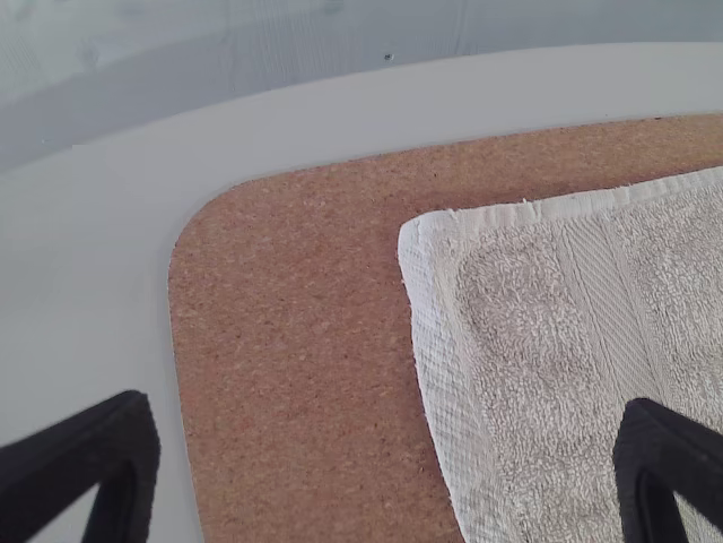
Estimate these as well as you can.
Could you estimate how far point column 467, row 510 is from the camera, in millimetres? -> The depth is 194 mm.
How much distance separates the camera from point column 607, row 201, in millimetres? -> I'd estimate 236 mm.
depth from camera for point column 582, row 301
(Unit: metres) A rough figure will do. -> 0.22 m or so.
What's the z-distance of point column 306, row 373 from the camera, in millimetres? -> That's 213 mm.
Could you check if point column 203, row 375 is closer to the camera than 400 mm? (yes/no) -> yes
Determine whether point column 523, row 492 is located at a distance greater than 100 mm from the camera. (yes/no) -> yes
